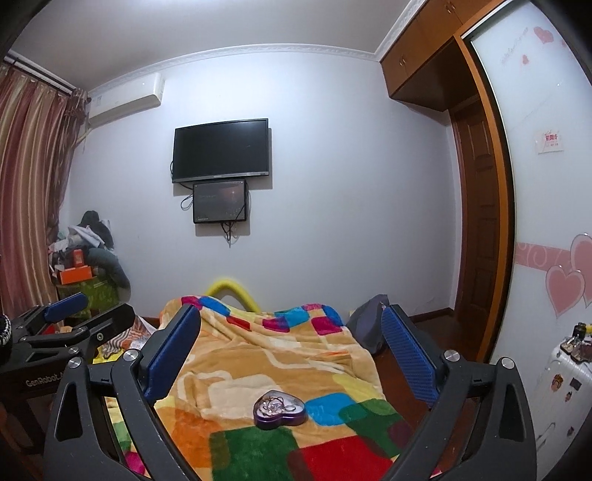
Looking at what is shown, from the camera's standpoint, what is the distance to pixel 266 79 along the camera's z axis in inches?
59.38

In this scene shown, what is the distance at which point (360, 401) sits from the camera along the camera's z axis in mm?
391

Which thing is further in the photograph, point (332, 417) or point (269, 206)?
point (269, 206)

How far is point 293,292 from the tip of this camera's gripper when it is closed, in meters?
1.589

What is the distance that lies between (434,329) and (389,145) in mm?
1630

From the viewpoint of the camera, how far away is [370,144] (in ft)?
5.287

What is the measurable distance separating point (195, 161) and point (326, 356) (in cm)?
148.2

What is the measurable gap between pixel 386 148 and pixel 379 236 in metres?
0.725

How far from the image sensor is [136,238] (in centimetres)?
156.7

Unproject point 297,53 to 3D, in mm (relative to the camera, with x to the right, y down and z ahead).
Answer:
(82, -1693, 1491)

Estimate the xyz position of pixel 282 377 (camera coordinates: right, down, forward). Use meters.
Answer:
(-0.013, 0.327, 0.496)

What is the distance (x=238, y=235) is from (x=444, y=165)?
1933 millimetres

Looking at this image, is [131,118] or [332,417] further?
[131,118]

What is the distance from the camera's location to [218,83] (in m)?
1.485

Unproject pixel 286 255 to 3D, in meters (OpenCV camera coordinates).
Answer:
(-0.010, 0.076, 1.654)

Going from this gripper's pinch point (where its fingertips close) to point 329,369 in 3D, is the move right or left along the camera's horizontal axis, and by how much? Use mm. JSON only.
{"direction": "right", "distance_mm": 111}

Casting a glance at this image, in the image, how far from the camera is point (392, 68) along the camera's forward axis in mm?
1376

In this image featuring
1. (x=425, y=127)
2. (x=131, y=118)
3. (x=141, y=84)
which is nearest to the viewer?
(x=141, y=84)

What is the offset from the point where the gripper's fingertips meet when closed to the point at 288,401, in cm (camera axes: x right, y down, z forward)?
(0.0, 28.5, 26.2)

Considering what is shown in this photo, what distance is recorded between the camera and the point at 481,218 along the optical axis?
1391mm

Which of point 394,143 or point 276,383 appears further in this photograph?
point 394,143

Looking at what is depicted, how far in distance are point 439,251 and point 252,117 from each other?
194.6cm

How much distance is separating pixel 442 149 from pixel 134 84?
2.864 meters

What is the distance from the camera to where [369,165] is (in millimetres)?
1626

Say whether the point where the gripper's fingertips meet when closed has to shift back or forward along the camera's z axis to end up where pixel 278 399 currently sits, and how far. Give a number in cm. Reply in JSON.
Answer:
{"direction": "forward", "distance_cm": 26.7}

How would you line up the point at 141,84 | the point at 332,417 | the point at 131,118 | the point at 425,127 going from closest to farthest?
the point at 332,417 → the point at 141,84 → the point at 131,118 → the point at 425,127

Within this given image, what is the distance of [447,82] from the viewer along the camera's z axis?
3.563ft
